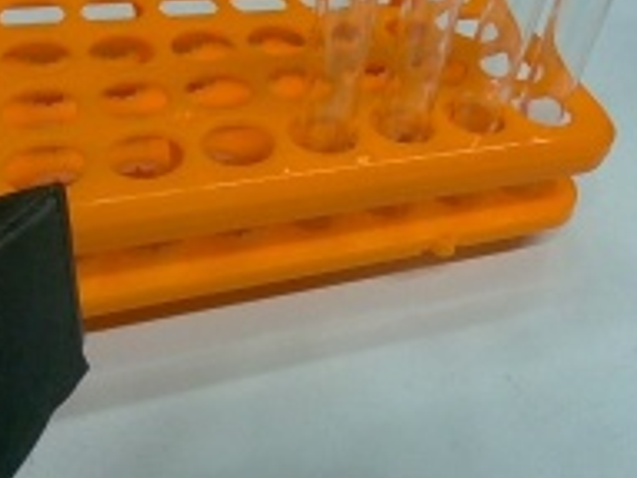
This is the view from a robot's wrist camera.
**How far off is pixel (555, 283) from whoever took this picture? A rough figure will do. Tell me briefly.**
From the viewpoint of this photo, pixel (555, 283) is 22 centimeters away.

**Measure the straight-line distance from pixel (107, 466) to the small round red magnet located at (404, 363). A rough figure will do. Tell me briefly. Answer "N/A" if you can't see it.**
N/A

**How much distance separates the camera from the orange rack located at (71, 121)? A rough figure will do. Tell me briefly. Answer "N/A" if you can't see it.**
The distance from the camera to the orange rack located at (71, 121) is 18 centimeters.

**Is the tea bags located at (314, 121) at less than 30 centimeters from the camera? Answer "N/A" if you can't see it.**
N/A

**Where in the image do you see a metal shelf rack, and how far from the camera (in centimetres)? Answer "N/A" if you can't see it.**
N/A

